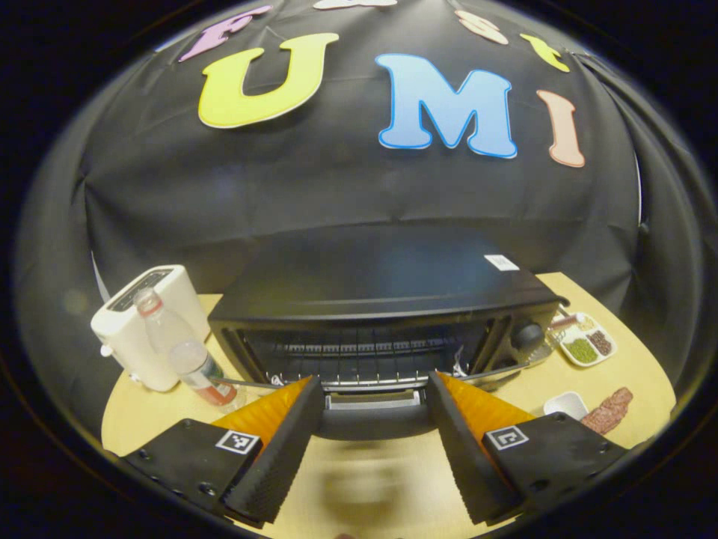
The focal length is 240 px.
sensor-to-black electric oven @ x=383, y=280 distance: 23 cm
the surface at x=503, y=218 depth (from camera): 51 cm
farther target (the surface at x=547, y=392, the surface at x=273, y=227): the surface at x=273, y=227
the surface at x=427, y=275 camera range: 23 cm
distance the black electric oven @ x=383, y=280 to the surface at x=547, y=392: 33 cm
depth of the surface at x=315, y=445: 21 cm
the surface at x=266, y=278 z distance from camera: 24 cm
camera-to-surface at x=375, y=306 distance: 19 cm
